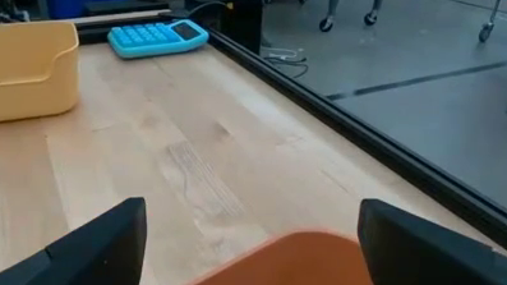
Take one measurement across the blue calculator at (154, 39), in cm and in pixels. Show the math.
Real size ≈ 16.7 cm
Edge pixels: (109, 44), (208, 34)
Size in the image = √((208 − 109)² + (44 − 34)²) = 100 px
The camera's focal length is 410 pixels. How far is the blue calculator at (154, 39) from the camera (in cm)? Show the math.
Distance = focal length × real size / size in the image = 410 × 16.7 / 100 = 68.5 cm
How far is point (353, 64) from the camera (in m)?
3.176
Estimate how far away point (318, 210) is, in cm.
36.0
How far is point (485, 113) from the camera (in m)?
2.481
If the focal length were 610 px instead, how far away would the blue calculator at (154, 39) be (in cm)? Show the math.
Distance = focal length × real size / size in the image = 610 × 16.7 / 100 = 101.9 cm
